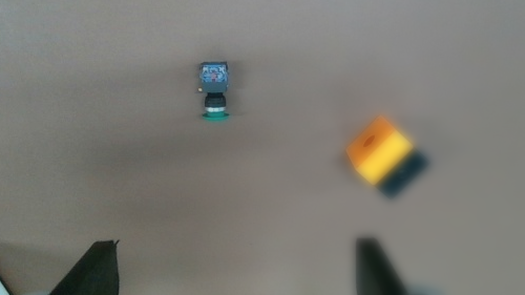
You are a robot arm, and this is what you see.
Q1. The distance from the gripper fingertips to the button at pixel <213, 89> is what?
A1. Roughly 389 mm.

